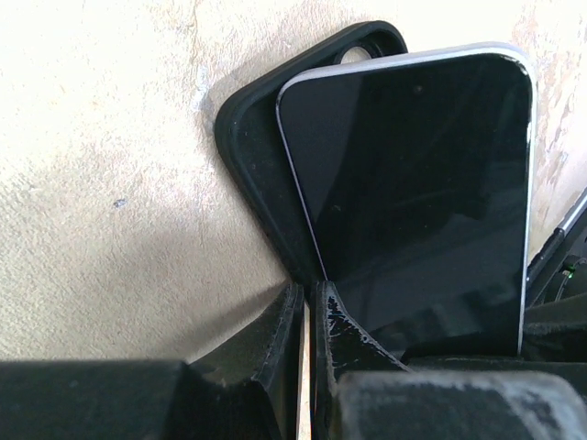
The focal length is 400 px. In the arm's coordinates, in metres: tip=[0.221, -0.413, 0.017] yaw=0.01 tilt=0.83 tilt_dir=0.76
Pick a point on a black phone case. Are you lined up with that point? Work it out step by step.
Black phone case: at (248, 137)
Spot straight below the gripper: (297, 282)
Gap right in the image ~ -0.022 m
Gap up in the image ~ 0.057 m
Image right, in the arm's axes = (cos(yaw), sin(yaw)) = (cos(0.01), sin(0.01)) = (1.000, 0.010)
Image up, in the arm's axes = (-sin(yaw), cos(yaw)) = (-0.010, 1.000)
Move = gap right * image right + gap up * image up = -0.022 * (1.000, 0.010) + 0.057 * (-0.010, 1.000) = (-0.023, 0.057) m
Target = tip + move = (0.221, -0.413) + (-0.023, 0.057) = (0.198, -0.356) m
Length of the move = sqrt((-0.023)**2 + 0.057**2) = 0.061 m
Lined up (within 0.02 m)? 0.061 >= 0.02, so no
